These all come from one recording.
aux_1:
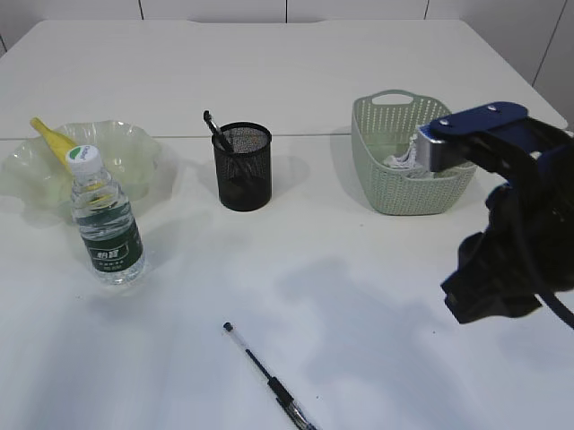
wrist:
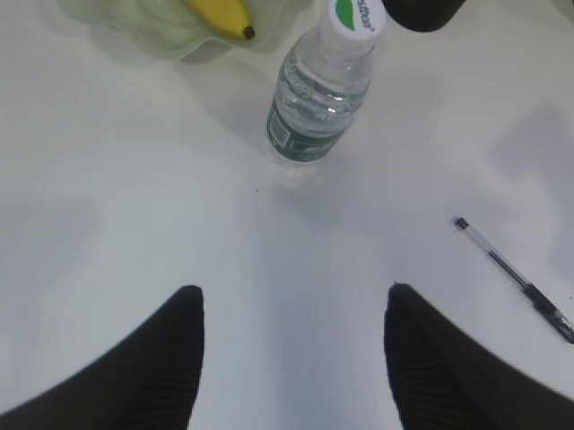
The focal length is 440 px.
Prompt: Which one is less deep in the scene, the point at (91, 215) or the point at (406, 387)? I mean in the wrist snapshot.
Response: The point at (406, 387).

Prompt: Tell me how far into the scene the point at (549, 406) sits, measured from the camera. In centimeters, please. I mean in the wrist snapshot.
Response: About 6.7cm.

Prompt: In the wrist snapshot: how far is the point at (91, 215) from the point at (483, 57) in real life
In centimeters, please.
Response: About 39.6cm.

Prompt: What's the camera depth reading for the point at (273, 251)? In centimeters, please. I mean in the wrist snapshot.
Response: About 36.2cm.

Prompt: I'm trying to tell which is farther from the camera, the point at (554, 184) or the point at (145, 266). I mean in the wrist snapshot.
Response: The point at (554, 184).

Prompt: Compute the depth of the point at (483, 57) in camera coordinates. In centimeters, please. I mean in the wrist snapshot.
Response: About 44.6cm.

